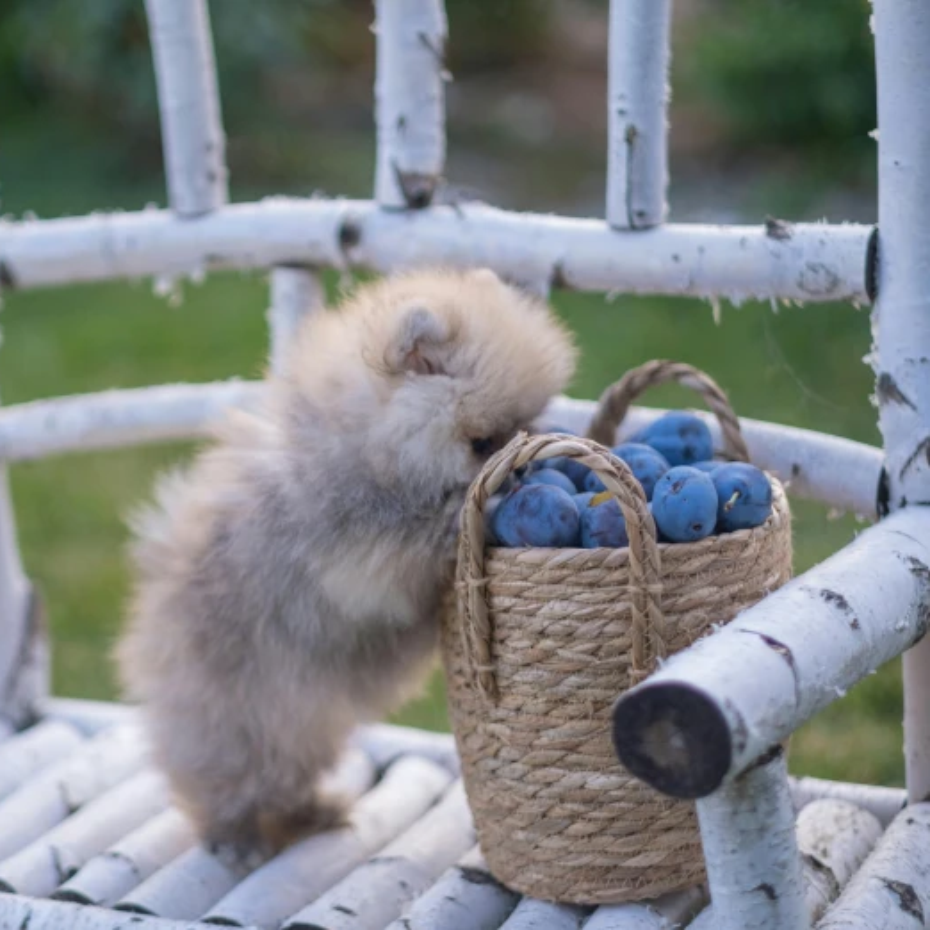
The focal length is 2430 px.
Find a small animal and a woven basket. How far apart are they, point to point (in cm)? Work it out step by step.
Small animal: pixel (325, 547), depth ≈ 109.7 cm
Woven basket: pixel (581, 667), depth ≈ 102.9 cm
Offset in the image plane ≈ 11.7 cm
Depth offset = 109.7 - 102.9 = 6.8 cm
Distance = sqrt(offset in the image plane^2 + depth offset^2) = sqrt(11.7^2 + 6.8^2) = 13.5 cm
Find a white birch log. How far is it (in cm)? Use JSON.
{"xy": [439, 241], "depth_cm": 121.8}
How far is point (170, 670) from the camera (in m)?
1.167
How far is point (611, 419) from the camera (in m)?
1.165
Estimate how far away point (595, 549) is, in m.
1.010
